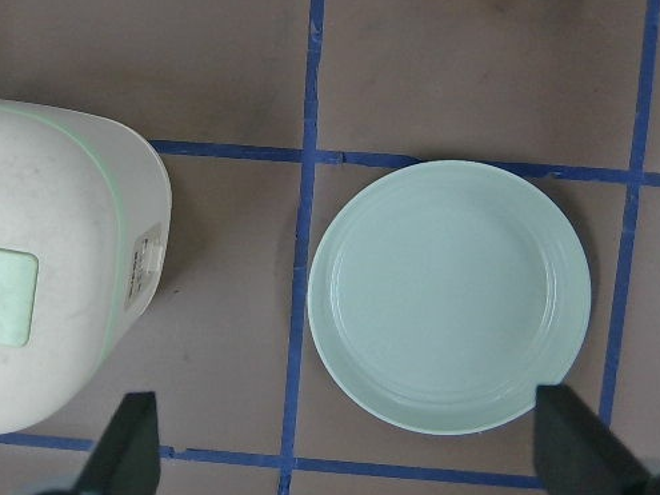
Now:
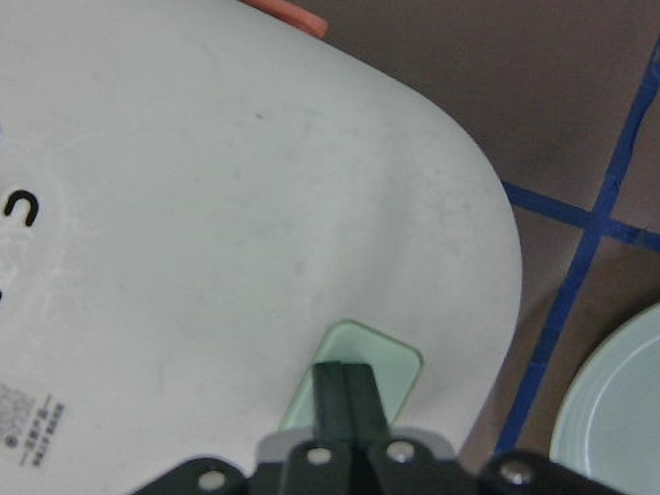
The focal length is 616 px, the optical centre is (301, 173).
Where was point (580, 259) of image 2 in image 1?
[305, 184]
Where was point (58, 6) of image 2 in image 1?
out of view
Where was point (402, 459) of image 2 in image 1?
on the gripper
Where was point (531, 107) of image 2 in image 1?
[237, 87]
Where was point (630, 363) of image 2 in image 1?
[351, 248]
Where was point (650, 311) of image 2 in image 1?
[347, 207]
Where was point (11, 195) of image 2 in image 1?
out of view
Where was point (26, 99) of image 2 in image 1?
out of view
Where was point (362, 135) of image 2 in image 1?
out of view
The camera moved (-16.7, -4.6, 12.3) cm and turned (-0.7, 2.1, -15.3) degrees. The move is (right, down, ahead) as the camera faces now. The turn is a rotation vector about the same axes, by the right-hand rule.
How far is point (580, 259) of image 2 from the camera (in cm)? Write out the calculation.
Match in image 1: (305, 184)
Lens distortion: small
With the camera's turn undone = (305, 184) rotated by (0.7, -2.1, 15.3) degrees = (281, 174)
Shift in x = 281 - 580 = -299 px
Pixels from centre = 281 - 301 = -20 px
Depth = (focal length · move right - pixels from centre · move ahead) / shift = (616 · (-16.7) - (-20) · 12.3) / (-299) = (-10287.2 - (-246)) / (-299) = -10041.2 / (-299) = 33.6 cm
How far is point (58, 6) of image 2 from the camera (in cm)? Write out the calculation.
Match in image 1: out of view, so can't triangulate
Depth ≈ 15.1 cm
